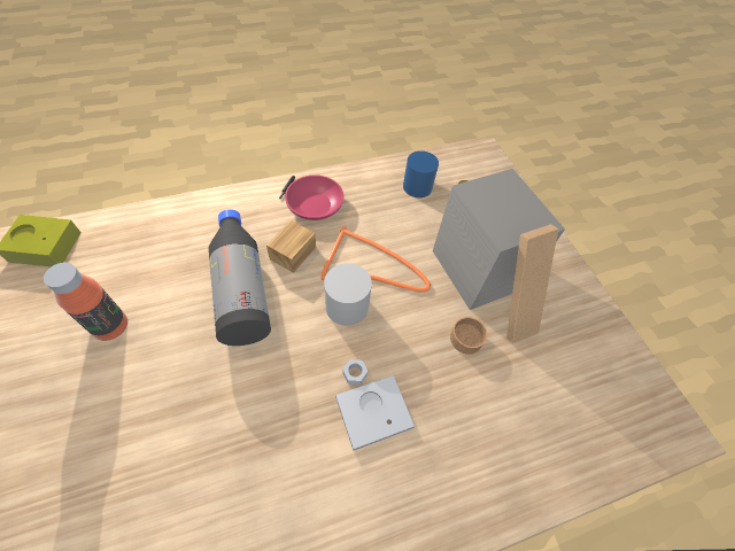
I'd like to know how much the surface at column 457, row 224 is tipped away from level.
90°
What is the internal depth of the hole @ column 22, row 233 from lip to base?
0.006 meters
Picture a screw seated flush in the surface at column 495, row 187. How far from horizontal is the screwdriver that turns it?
90°
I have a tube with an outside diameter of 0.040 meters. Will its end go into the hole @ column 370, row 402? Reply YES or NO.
NO
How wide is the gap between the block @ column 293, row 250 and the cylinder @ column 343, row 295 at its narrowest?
0.061 meters
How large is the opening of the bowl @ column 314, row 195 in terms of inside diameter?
0.083 meters
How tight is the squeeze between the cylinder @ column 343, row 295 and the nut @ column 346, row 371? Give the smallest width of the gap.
0.051 meters
